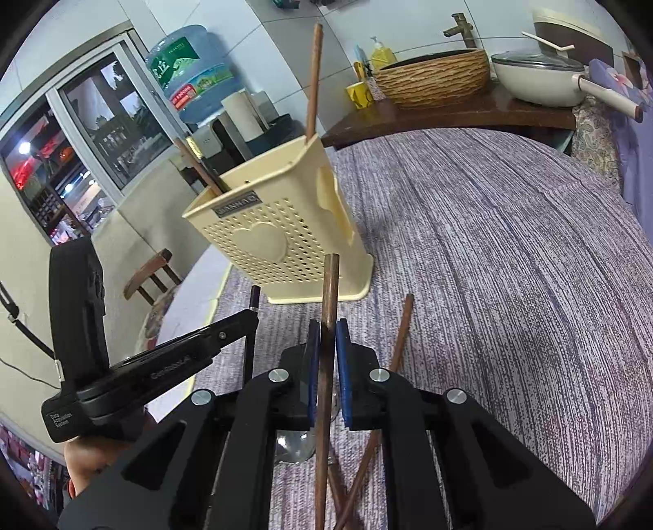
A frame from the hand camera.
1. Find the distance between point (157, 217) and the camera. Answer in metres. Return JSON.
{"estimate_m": 0.820}
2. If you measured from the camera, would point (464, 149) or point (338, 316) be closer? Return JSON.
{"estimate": "point (338, 316)"}
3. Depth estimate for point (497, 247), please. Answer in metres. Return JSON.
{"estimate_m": 0.214}
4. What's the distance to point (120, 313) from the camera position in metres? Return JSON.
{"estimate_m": 0.699}
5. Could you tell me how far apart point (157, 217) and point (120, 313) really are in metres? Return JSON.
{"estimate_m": 0.408}
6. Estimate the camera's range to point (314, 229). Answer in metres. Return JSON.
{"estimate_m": 0.194}
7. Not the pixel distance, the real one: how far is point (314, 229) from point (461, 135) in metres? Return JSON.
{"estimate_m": 0.403}
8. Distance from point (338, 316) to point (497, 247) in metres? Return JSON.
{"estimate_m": 0.180}
